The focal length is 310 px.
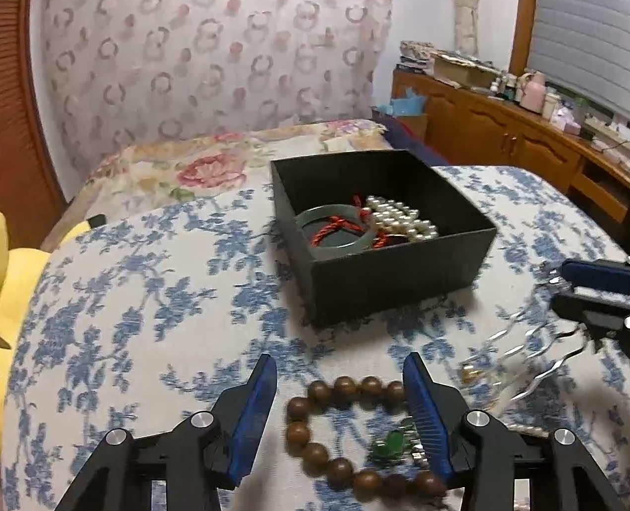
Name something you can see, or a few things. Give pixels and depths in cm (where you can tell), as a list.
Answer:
- small green charm (394, 440): 12.7 cm
- black box (402, 279): 17.7 cm
- wooden bead bracelet (342, 435)
- jade bangle (337, 232)
- floral cloth (143, 324): 18.9 cm

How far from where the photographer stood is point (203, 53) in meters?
1.512

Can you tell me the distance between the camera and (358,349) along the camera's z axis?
17.5 centimetres

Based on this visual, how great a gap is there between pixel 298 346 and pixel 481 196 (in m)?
0.281

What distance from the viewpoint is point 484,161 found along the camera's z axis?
1.413 meters

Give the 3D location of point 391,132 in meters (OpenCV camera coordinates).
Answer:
(0.339, -0.571, 1.297)

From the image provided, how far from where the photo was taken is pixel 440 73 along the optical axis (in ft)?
5.095

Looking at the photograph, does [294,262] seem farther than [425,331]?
Yes

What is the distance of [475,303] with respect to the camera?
0.655 ft

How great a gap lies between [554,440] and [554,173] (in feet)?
4.745

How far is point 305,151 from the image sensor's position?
1.131 metres

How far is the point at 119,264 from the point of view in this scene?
0.235 metres

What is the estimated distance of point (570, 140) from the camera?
0.890 metres

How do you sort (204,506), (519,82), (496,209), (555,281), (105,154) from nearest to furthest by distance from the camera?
1. (204,506)
2. (555,281)
3. (496,209)
4. (519,82)
5. (105,154)

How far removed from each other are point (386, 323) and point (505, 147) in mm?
1517

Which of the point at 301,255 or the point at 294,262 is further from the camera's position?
the point at 294,262

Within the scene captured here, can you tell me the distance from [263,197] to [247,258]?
91mm

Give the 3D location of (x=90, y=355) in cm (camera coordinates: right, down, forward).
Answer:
(-16.3, 6.5, 16.6)
